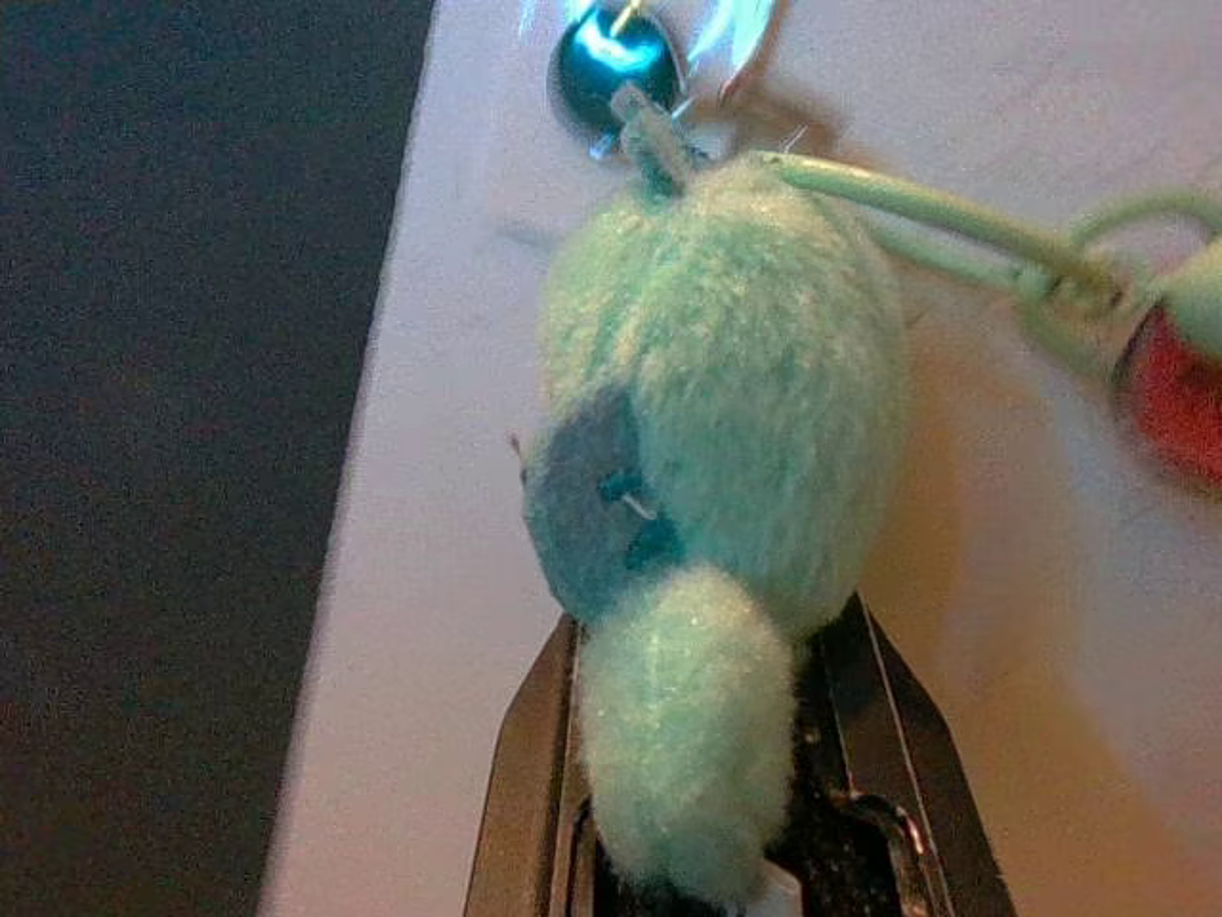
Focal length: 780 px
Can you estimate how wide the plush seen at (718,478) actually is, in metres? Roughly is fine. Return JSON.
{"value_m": 0.04}
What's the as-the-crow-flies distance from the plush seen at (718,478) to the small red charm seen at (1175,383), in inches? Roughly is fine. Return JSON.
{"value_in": 2}
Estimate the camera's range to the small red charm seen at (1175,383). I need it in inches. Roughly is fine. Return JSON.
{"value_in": 3}
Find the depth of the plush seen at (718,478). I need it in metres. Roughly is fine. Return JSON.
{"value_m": 0.07}
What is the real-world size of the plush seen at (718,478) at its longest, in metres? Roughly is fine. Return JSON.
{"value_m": 0.07}
